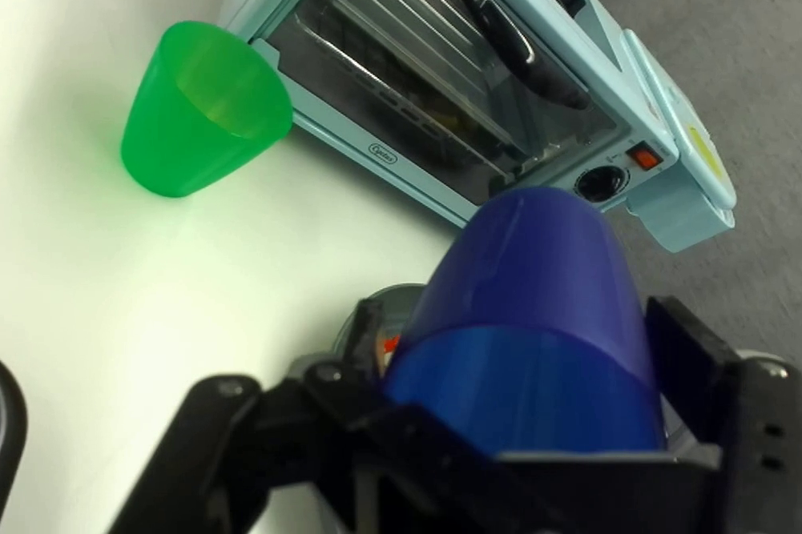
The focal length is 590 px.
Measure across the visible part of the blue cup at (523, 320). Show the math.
Real size ~ 6.1 cm
Edge pixels: (407, 323), (642, 318)
Apparent size = sqrt((642 - 407)**2 + (323 - 318)**2) = 235 px
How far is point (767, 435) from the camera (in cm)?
9.0
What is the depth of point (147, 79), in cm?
29.4
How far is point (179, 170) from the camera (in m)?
0.324
